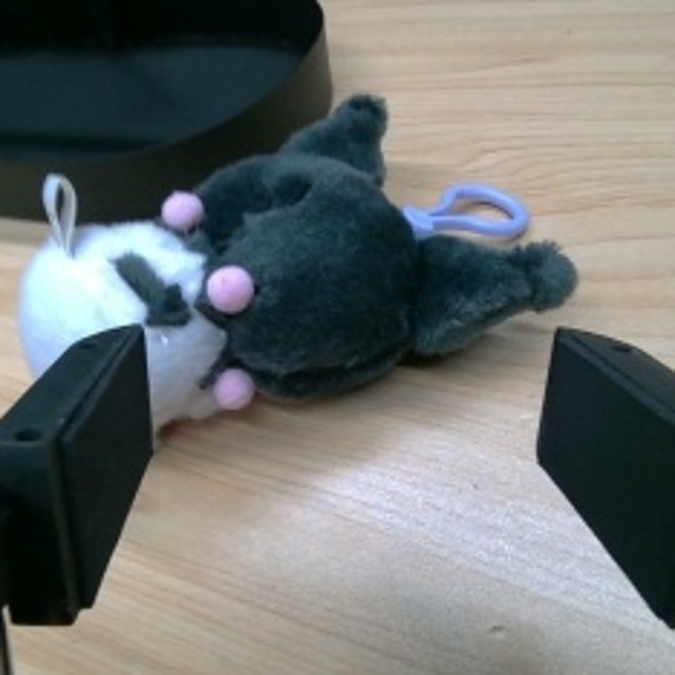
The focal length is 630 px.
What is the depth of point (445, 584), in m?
0.132
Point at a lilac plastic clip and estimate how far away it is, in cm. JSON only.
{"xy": [491, 194], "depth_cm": 20.7}
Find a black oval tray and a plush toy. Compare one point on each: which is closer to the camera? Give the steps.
Black oval tray: at (116, 93), depth ≈ 31.3 cm
Plush toy: at (284, 284), depth ≈ 13.9 cm
Compare the depths: 13.9 < 31.3
Closer to the camera: plush toy
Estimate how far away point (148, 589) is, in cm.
14.4
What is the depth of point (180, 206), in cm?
15.0
